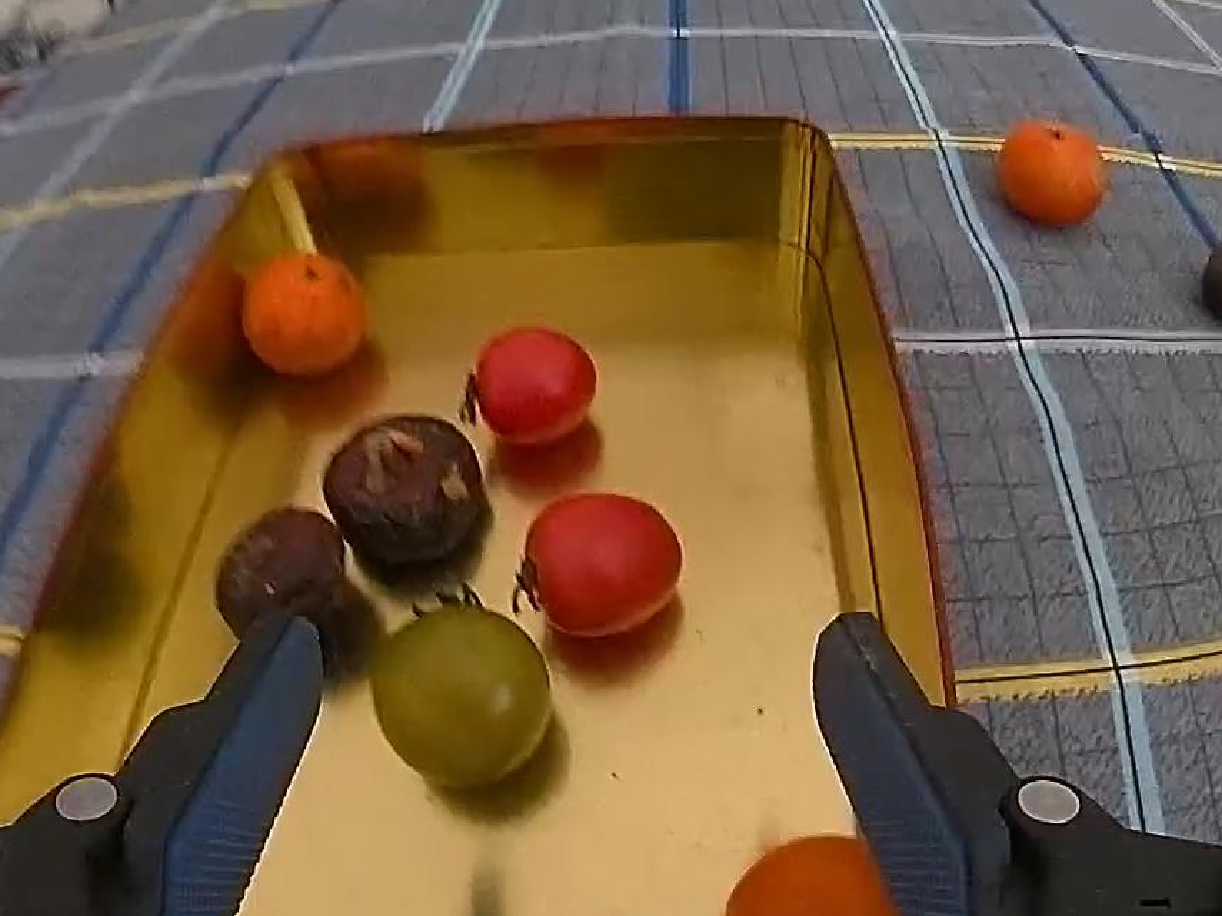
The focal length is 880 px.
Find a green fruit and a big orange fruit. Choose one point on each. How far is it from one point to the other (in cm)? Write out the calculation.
Green fruit: at (459, 683), depth ≈ 15.6 cm
Big orange fruit: at (300, 303), depth ≈ 24.0 cm
Offset across the image ≈ 9.6 cm
Depth offset = 24.0 - 15.6 = 8.4 cm
Total distance = √(offset across the image² + depth offset²) = √(9.6² + 8.4²) = 12.8 cm
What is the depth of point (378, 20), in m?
0.45
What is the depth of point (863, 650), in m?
0.10
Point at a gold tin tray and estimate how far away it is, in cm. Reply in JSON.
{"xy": [546, 915], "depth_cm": 15.1}
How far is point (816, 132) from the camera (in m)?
0.23
